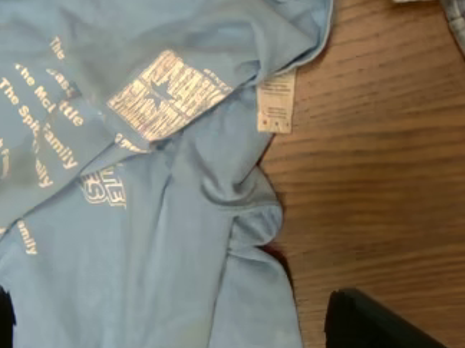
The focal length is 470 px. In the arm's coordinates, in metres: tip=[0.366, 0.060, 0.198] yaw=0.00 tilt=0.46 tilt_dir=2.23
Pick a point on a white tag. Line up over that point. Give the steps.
White tag: at (276, 90)
Spot straight below the gripper: (265, 177)
Error right in the image: about 0.005 m
Error up in the image: about 0.053 m
Image right, in the arm's axes = (cos(yaw), sin(yaw)) = (cos(0.00), sin(0.00)) = (1.000, 0.000)
Image up, in the arm's axes = (-sin(yaw), cos(yaw)) = (0.000, 1.000)
Move = error right * image right + error up * image up = 0.005 * (1.000, 0.000) + 0.053 * (0.000, 1.000) = (0.005, 0.053) m
New position = tip + move = (0.366, 0.060) + (0.005, 0.053) = (0.371, 0.113) m
Length of the move = sqrt(0.005^2 + 0.053^2) = 0.053 m
Lined up already (within 0.02 m)? 0.053 >= 0.02, so no
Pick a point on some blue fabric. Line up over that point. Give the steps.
Blue fabric: at (52, 176)
Spot straight below the gripper: (265, 177)
Error right in the image: about -0.154 m
Error up in the image: about -0.008 m
Image right, in the arm's axes = (cos(yaw), sin(yaw)) = (cos(0.00), sin(0.00)) = (1.000, 0.000)
Image up, in the arm's axes = (-sin(yaw), cos(yaw)) = (0.000, 1.000)
Move = error right * image right + error up * image up = -0.154 * (1.000, 0.000) + (-0.008) * (0.000, 1.000) = (-0.154, -0.008) m
New position = tip + move = (0.366, 0.060) + (-0.154, -0.008) = (0.212, 0.052) m
Length of the move = sqrt((-0.154)^2 + (-0.008)^2) = 0.154 m
Lined up already (within 0.02 m)? 0.154 >= 0.02, so no
